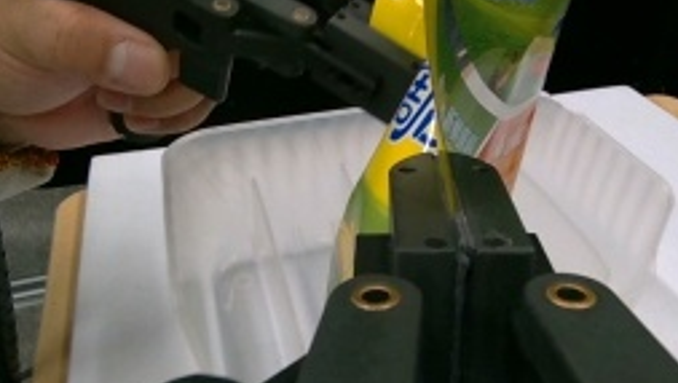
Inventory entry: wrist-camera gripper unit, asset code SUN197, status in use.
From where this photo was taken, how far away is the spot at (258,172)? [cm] 34.6 cm.
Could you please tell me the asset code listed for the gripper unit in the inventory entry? The asset code listed for the gripper unit is SUN197.
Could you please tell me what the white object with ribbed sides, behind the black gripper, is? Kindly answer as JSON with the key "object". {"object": "tray"}
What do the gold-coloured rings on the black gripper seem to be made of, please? Metal, perhaps brass
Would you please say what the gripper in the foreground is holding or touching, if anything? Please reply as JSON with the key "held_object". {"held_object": "shiny yellow and green printed bag"}
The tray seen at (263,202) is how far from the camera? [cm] 35.6 cm.
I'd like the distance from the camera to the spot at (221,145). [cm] 33.0 cm.
